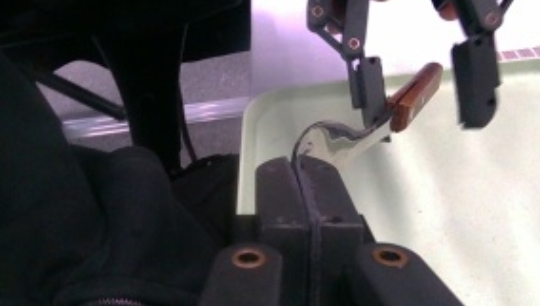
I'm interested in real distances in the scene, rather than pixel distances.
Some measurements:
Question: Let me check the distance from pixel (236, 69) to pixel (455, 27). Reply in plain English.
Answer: Measured point to point, pixel (236, 69) and pixel (455, 27) are 1573 mm apart.

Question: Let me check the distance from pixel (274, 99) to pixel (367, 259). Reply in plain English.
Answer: Measured point to point, pixel (274, 99) and pixel (367, 259) are 297 mm apart.

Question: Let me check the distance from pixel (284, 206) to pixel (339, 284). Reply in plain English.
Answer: Measured point to point, pixel (284, 206) and pixel (339, 284) are 20 mm apart.

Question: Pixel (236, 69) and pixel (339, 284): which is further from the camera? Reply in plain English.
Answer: Of pixel (236, 69) and pixel (339, 284), the one farther from the camera is pixel (236, 69).

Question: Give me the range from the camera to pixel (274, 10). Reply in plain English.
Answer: By my estimate, pixel (274, 10) is 488 mm from the camera.

